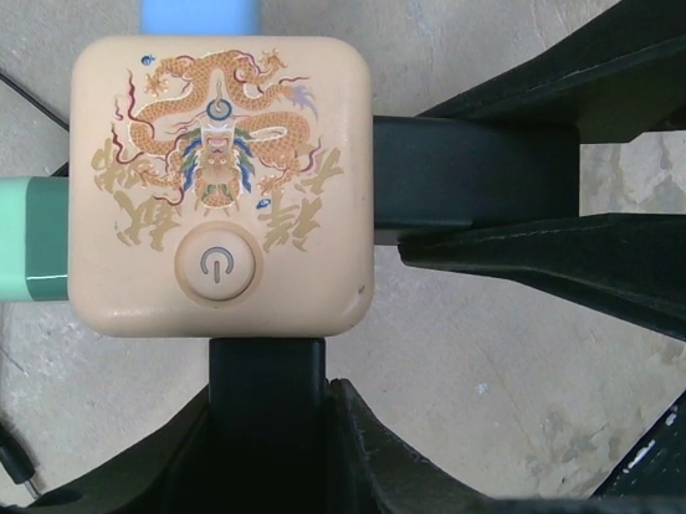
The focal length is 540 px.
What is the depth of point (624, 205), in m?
0.246
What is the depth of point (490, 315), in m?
0.243
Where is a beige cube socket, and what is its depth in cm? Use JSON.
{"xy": [223, 219], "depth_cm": 9.4}
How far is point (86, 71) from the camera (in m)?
0.094
